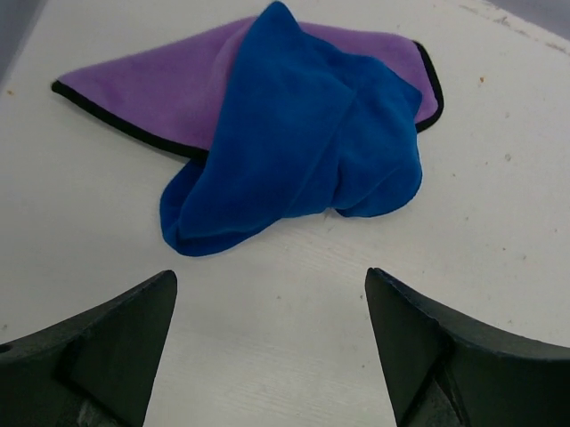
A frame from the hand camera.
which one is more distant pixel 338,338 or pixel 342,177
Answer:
Pixel 338,338.
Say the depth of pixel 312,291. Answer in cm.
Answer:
32.3 cm.
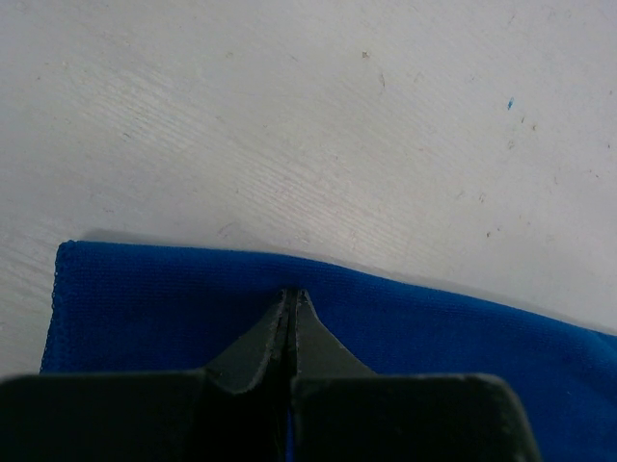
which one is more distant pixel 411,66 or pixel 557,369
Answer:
Pixel 557,369.
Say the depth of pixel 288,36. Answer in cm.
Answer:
14.6 cm.
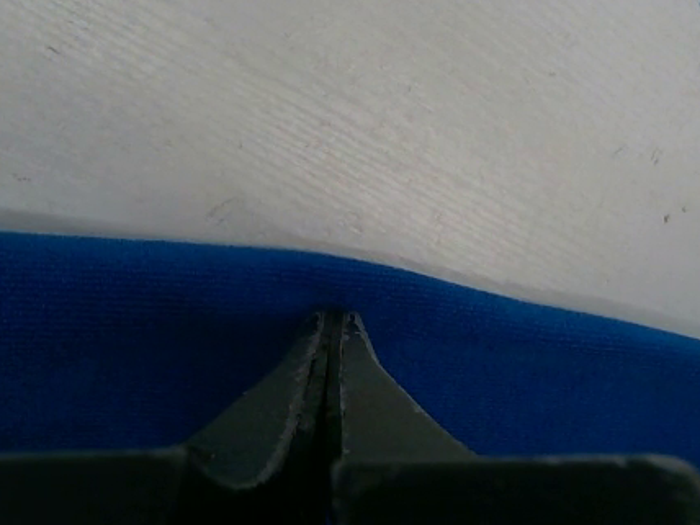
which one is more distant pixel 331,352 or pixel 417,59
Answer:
Pixel 417,59.
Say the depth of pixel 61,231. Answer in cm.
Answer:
13.7 cm.
